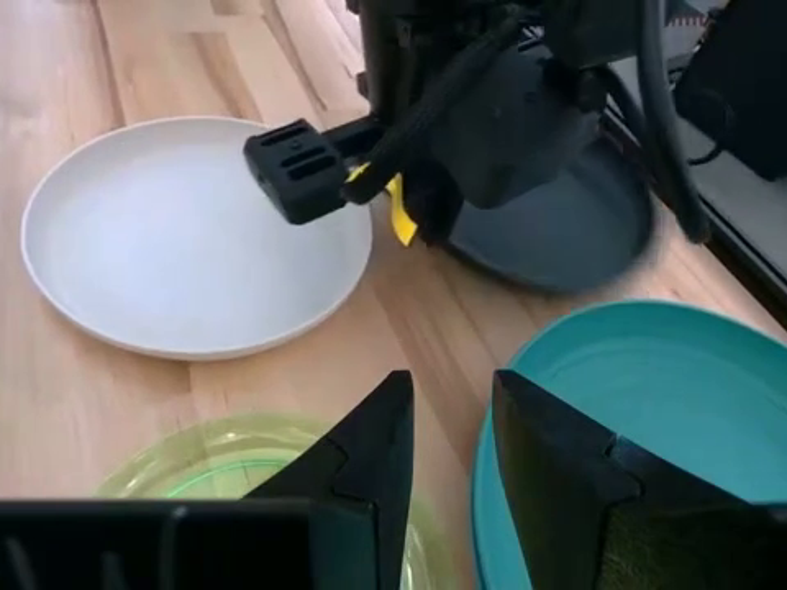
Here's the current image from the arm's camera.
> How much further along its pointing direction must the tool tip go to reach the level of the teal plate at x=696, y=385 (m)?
0.174
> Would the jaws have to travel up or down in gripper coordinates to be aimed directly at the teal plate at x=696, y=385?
down
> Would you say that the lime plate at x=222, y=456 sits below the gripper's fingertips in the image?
yes
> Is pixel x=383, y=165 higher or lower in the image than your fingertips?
higher
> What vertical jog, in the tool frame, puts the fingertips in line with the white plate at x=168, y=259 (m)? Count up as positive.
-0.031
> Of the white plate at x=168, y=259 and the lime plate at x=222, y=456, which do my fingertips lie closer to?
lime plate
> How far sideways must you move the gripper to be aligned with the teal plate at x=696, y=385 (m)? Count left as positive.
-0.156
